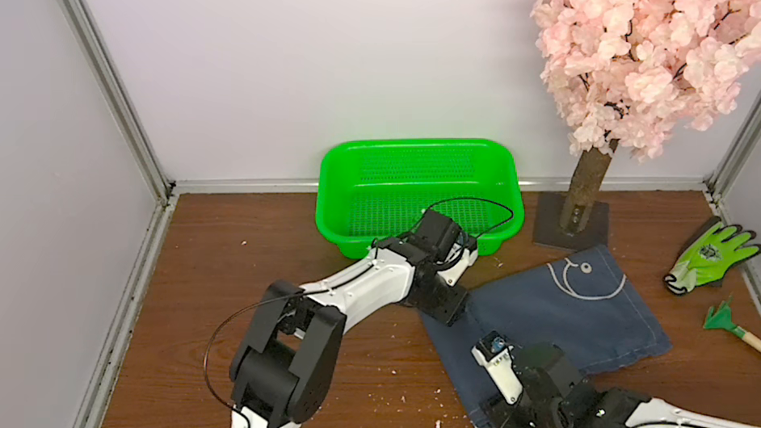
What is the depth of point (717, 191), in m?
1.241
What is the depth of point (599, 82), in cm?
83.5
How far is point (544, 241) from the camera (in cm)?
114.4
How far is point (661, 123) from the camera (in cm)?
86.5
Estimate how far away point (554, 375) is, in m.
0.662
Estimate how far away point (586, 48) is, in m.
0.773
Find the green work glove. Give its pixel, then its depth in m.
(715, 251), 1.097 m
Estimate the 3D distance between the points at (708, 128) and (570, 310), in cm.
39.1
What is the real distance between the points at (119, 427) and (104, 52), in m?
0.629
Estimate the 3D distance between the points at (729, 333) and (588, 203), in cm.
32.5
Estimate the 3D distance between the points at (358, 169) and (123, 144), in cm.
45.6
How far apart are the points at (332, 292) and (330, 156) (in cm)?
58.5
